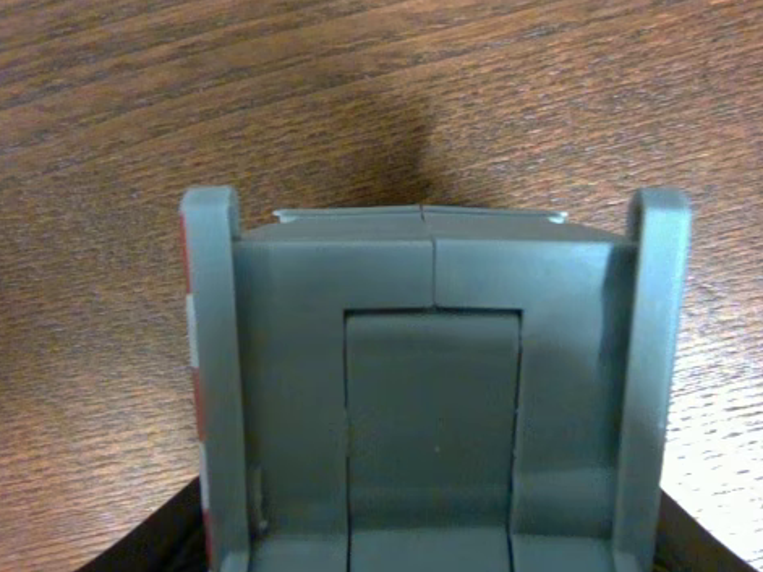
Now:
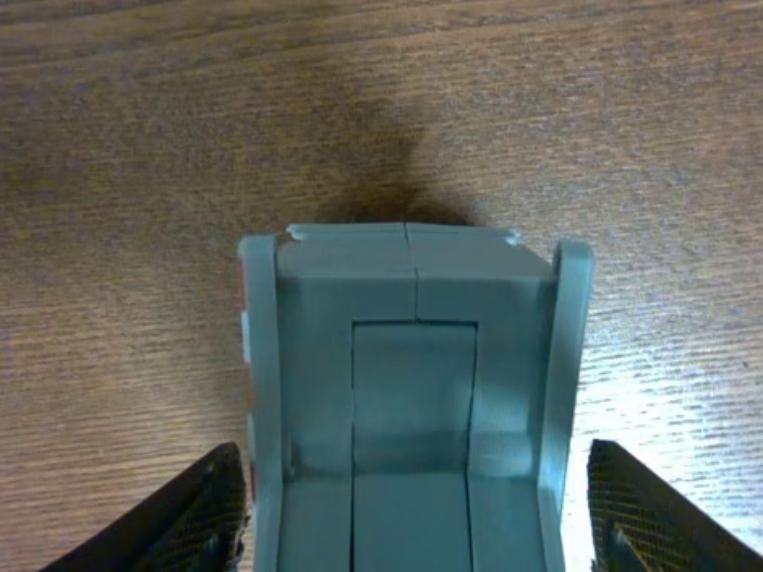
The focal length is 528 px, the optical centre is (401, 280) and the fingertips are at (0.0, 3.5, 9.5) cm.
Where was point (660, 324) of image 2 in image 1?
[683, 379]
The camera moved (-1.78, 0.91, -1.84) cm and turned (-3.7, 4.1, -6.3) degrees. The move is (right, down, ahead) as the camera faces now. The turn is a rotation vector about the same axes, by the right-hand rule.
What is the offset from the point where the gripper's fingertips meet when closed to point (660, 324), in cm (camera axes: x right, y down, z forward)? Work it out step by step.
In image 1: (683, 379)
Lens distortion: small
Corrected for the turn = (683, 379) rotated by (3.7, -4.1, 6.3) degrees = (623, 368)
Shift in y = 368 - 324 = 44 px
Pixels from centre = 368 - 280 = 88 px
Depth = (focal length * move down - pixels from centre * move ahead) / shift = (528 * 0.91 - 88 * (-1.84)) / 44 = (480.48 - (-161.92)) / 44 = 642.4 / 44 = 14.6 cm
Right of the camera = (x - centre x) * depth / focal length = (660 - 401) * 14.6 / 528 = 7.2 cm
Down from the camera = (y - centre y) * depth / focal length = (324 - 280) * 14.6 / 528 = 1.2 cm
Offset = (right, down, depth) - fingertips = (7.2, 1.2, 14.6) - (0.0, 3.5, 9.5) = (7.2, -2.3, 5.1) cm
If I closed now, would that point be between the fingertips? no
